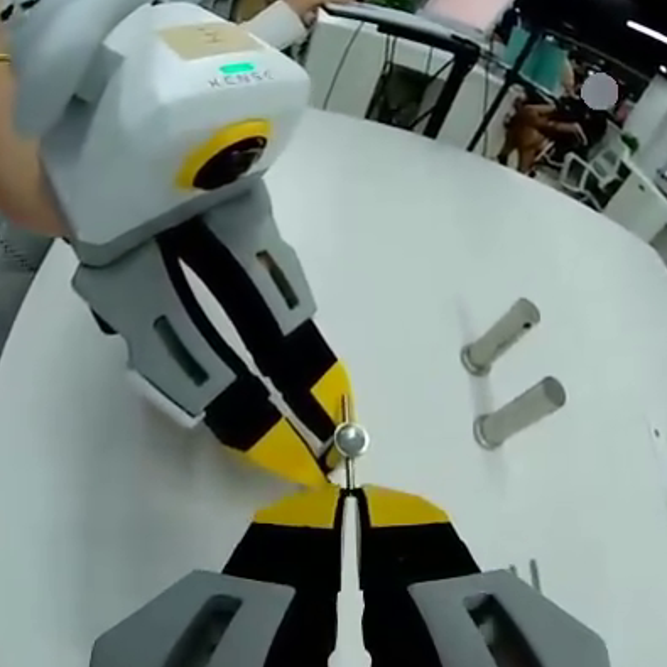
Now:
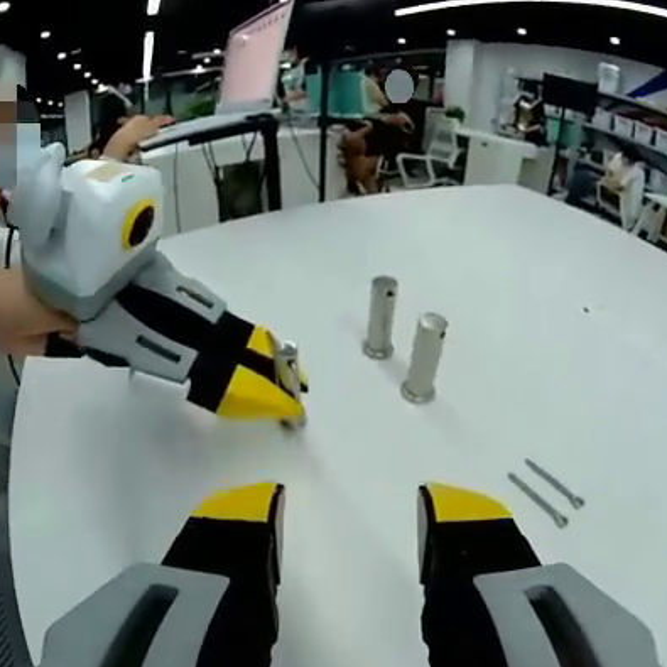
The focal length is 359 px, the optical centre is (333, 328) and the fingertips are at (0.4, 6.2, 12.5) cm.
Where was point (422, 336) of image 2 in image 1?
[534, 395]
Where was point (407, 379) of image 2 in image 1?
[489, 416]
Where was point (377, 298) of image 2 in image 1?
[510, 319]
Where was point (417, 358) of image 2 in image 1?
[513, 407]
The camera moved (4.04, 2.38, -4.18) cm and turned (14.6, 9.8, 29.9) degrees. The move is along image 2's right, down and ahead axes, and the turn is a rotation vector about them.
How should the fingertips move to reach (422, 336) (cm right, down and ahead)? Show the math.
Match in image 1: (534, 395)
Lens distortion: too large to triangulate
Estimated depth ≈ 21.9 cm
Right of the camera ≈ 5.6 cm
Down from the camera ≈ 0.5 cm
From the fingertips = (right, down, depth) - fingertips = (5.6, 0.5, 21.9) - (0.4, 6.2, 12.5) = (5.2, -5.7, 9.4) cm
Between the fingers? no
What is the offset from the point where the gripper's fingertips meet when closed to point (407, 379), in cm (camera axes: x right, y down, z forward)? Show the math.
Match in image 1: (489, 416)
Lens distortion: too large to triangulate
Estimated depth ≈ 25.1 cm
Right of the camera = (x - centre x) · depth / focal length = (407 - 333) · 25.1 / 359 = 5.2 cm
Down from the camera = (y - centre y) · depth / focal length = (379 - 328) · 25.1 / 359 = 3.6 cm
From the fingertips = (right, down, depth) - fingertips = (5.2, 3.6, 25.1) - (0.4, 6.2, 12.5) = (4.8, -2.6, 12.6) cm
Between the fingers? no
